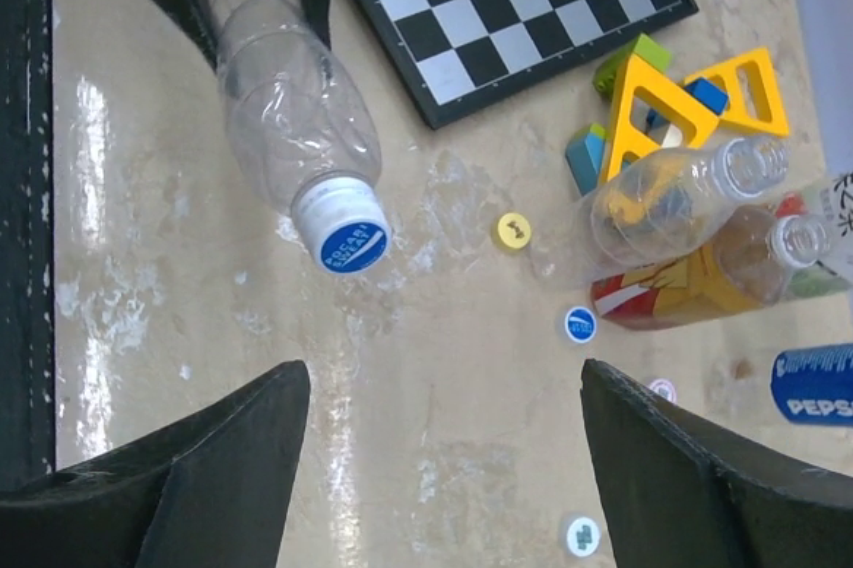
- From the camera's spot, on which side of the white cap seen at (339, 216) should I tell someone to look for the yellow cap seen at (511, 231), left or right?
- Right.
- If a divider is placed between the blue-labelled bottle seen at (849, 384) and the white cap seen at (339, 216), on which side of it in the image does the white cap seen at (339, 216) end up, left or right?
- Left.
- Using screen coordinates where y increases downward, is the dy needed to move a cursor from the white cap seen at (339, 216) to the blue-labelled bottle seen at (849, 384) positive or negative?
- Positive.
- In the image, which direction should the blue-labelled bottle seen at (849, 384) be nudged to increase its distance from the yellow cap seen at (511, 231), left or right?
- Right.
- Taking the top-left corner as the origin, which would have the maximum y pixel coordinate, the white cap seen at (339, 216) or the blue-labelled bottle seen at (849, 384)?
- The blue-labelled bottle.
